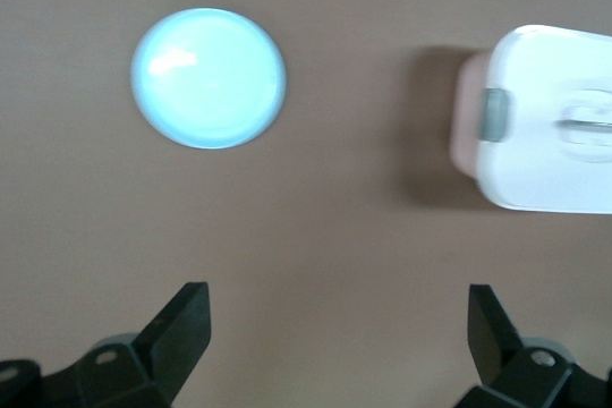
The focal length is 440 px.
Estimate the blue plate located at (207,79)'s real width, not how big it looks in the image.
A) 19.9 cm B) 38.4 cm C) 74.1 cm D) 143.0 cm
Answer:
A
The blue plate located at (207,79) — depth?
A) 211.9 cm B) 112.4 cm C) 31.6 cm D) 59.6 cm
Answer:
D
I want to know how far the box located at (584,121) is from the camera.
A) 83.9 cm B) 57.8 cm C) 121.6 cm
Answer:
B
